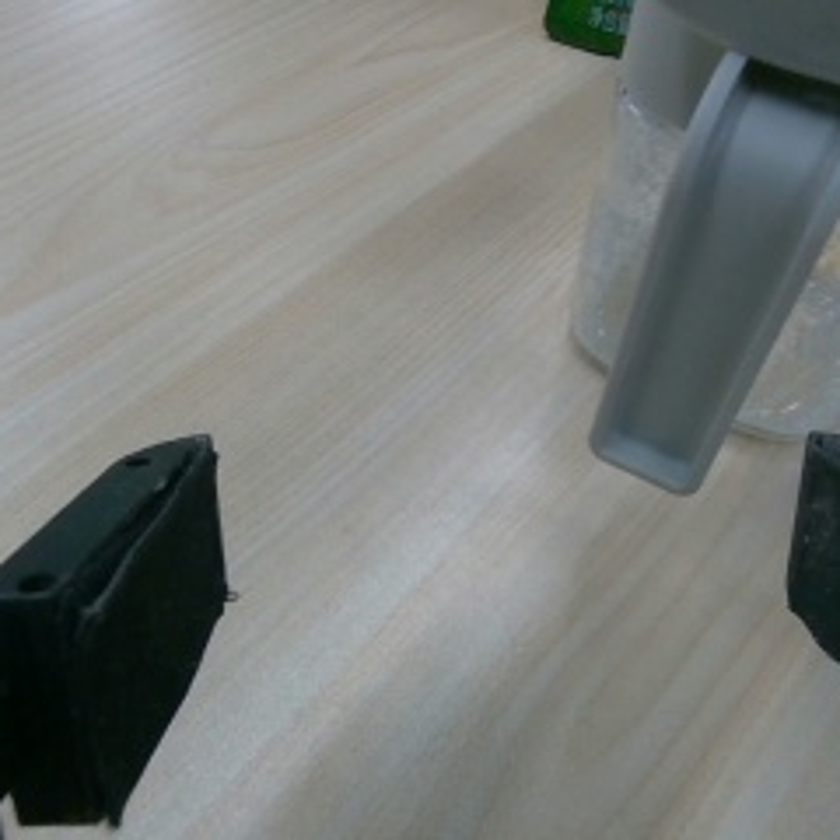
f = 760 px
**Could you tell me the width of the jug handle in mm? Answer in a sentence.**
The jug handle is roughly 22 millimetres across.

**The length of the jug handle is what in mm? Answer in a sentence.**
In the real world, the longest dimension of the jug handle is about 69 millimetres.

